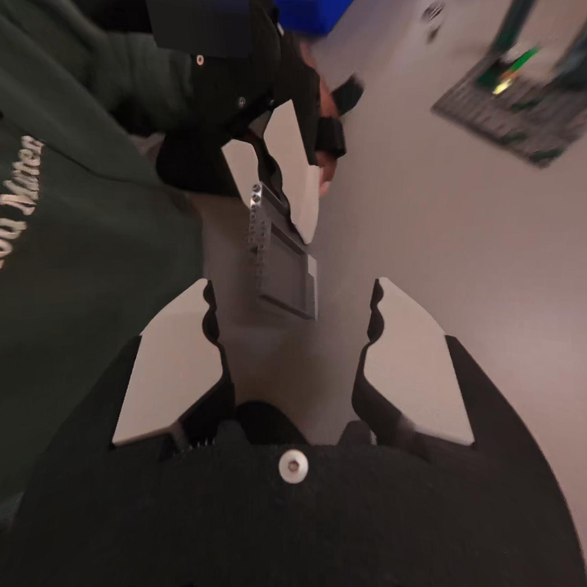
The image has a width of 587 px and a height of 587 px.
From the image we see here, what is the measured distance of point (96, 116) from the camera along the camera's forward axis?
0.825ft

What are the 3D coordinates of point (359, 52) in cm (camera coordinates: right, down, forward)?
(8.5, -31.0, 31.7)

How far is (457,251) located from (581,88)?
0.189 m

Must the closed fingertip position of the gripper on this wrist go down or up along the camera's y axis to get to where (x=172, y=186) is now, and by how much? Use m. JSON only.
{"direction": "up", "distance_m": 0.142}

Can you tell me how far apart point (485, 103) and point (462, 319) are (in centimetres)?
22.5

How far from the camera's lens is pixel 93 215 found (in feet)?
0.711

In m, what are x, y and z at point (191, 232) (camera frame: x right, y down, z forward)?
(-0.124, -0.074, 0.300)

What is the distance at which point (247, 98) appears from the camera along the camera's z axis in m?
0.164

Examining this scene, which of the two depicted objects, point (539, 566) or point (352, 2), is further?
point (352, 2)

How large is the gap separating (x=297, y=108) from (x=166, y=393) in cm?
17.4

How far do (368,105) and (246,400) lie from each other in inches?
14.31

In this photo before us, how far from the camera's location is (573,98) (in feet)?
0.749

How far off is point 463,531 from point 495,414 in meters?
0.033

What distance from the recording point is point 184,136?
0.343 meters

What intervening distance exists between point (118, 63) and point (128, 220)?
0.201 m

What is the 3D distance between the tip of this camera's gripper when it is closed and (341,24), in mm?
411

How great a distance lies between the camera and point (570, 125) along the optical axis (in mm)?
223

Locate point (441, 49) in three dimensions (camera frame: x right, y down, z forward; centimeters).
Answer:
(17.1, -28.1, 28.4)

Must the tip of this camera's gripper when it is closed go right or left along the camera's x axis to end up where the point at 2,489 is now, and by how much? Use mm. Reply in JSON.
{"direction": "left", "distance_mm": 204}

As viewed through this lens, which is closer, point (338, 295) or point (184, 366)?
point (184, 366)

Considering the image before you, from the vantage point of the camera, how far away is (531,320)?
20.3cm

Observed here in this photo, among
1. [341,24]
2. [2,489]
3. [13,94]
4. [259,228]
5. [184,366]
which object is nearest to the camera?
[184,366]

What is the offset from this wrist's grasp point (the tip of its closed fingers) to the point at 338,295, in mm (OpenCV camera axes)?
(46, 11, 107)

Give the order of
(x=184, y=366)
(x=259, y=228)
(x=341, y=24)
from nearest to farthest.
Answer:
(x=184, y=366)
(x=259, y=228)
(x=341, y=24)

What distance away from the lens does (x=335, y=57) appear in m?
0.326

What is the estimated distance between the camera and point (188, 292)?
11.0 centimetres
